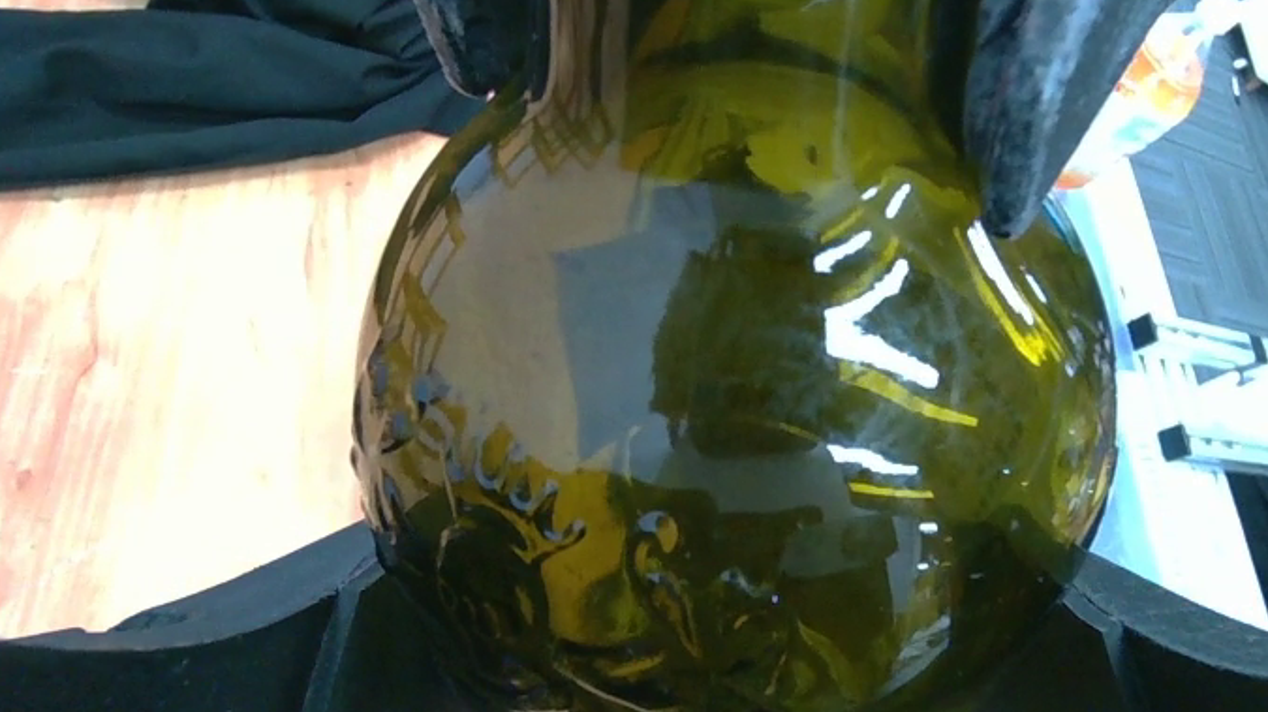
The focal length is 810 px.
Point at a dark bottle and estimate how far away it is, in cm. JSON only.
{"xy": [737, 427], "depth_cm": 6.9}
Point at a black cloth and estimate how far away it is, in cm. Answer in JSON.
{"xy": [271, 64], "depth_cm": 43.4}
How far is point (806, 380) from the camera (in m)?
0.07
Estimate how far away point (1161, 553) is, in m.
0.66
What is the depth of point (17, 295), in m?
0.37
